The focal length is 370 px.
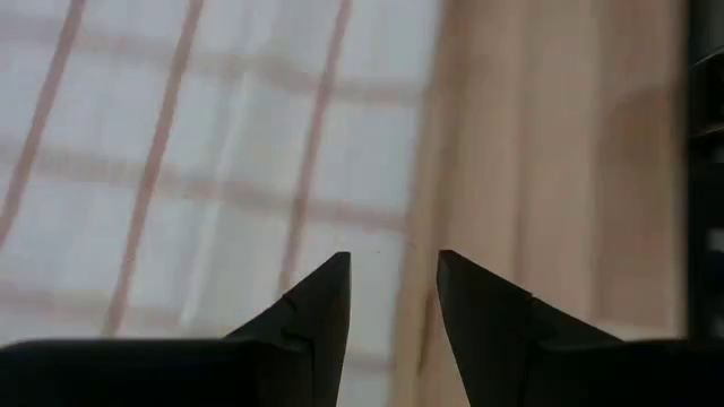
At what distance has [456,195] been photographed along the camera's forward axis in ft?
0.65

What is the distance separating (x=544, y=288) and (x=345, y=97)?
0.487 feet

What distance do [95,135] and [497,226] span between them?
0.21 metres

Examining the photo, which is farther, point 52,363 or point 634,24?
point 634,24

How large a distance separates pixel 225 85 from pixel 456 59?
13.0 centimetres

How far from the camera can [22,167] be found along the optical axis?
180 millimetres

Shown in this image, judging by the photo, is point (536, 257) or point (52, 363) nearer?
point (52, 363)

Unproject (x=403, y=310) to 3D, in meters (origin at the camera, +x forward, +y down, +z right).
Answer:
(0.185, 0.052, 0.019)

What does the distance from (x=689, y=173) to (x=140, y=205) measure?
30.4 cm

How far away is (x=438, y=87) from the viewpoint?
20.7 cm

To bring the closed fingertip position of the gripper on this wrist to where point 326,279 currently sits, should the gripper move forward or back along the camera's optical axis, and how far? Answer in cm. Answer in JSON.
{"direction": "back", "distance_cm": 2.6}

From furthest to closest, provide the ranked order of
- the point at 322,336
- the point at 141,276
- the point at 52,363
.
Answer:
the point at 141,276
the point at 322,336
the point at 52,363

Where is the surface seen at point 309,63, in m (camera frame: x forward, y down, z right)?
(0.203, -0.080, -0.031)

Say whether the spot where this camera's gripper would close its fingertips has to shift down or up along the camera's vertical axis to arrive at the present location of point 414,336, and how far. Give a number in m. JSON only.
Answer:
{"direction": "down", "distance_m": 0.046}

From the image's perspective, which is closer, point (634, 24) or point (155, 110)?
point (155, 110)

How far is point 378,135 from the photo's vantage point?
0.20 m

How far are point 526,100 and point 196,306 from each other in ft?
0.69

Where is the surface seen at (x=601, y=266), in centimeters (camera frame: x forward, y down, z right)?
(19.8, 3.2, 12.9)

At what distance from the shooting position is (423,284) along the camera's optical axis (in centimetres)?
18.8

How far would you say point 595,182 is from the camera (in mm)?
206

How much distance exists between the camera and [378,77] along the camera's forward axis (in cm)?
20.5

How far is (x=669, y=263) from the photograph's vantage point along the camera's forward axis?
202 millimetres

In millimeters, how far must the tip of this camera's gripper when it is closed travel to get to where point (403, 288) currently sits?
81

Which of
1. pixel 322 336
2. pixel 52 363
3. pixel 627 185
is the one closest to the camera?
pixel 52 363

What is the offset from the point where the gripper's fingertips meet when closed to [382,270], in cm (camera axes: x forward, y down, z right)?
(7.8, 1.3, -0.1)

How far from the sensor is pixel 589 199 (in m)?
0.20
